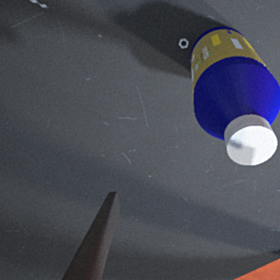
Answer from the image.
Camera-wise, the nut at (182, 40) or the bottle at (234, 95), which is closer? Return JSON. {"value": "bottle"}
So how far away from us is the point at (95, 61) in this picture? Measure in centimeters. Return JSON. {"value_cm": 30.8}
At what distance from the camera does the point at (87, 214) appear? Measure in centimeters. Return JSON. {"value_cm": 48.3}
Give me the range from the camera to the point at (147, 184). Measure in centimeters. Return JSON. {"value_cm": 41.8}
Ranking the point at (187, 274) and the point at (10, 130) by distance from the camera, which comes out farther? Return JSON. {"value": "point at (187, 274)"}
distance camera the point at (16, 221)
Measure in centimeters. Return JSON. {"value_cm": 51.7}
Could you estimate how far the point at (147, 153) is from the camera? Measure in centimeters. Return JSON. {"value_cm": 37.9}
